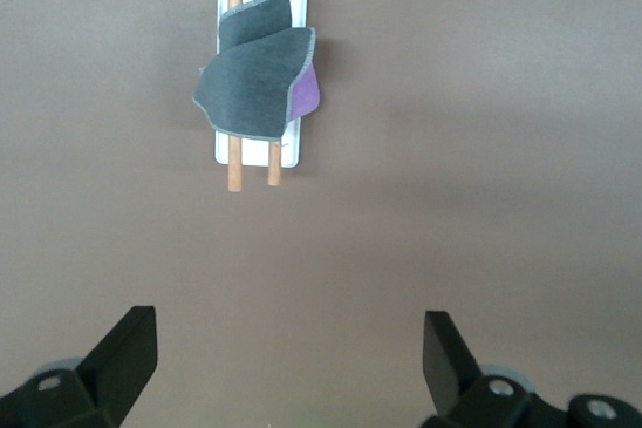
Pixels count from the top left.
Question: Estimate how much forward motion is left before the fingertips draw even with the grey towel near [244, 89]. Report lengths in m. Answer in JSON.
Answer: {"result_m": 0.285}

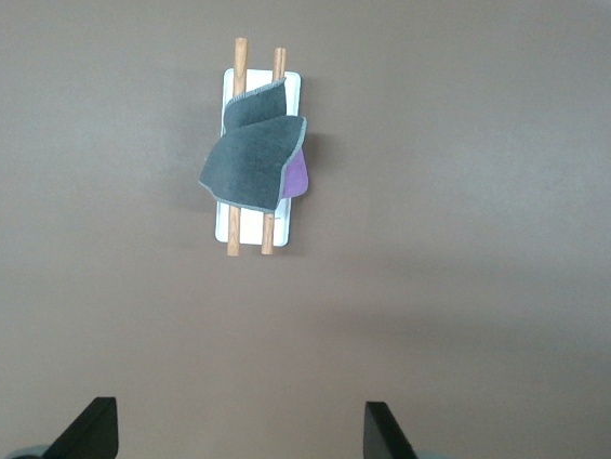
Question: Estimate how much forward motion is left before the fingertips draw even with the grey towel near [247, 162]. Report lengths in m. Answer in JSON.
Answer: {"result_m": 0.323}

